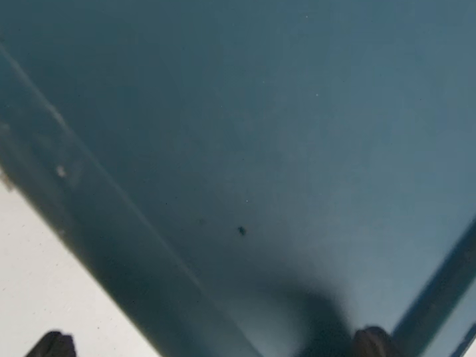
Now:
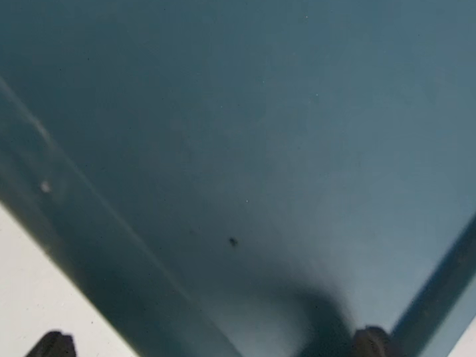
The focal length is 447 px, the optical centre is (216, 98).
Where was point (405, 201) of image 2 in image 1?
[413, 207]
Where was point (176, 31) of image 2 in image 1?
[189, 37]
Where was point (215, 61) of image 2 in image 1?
[226, 67]
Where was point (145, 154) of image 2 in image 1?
[157, 157]
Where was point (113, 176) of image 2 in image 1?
[126, 179]
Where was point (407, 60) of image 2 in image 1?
[416, 68]
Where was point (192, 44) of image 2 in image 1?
[204, 50]
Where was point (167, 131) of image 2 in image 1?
[180, 135]
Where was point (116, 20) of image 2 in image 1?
[130, 27]
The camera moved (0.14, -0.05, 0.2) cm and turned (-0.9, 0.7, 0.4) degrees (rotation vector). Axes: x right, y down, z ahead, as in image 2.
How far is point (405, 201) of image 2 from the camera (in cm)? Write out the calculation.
In image 1: (413, 207)
Lens distortion: small, but non-square pixels can throw off triangulation
Estimated depth ≈ 11.5 cm
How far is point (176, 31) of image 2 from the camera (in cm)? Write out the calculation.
In image 1: (189, 37)
Lens distortion: small
Corrected for the turn = (189, 37) rotated by (0.9, -0.7, -0.4) degrees = (183, 30)
Shift in x = 183 − 176 = 7 px, too small to triangulate
Estimated depth ≈ 10.0 cm
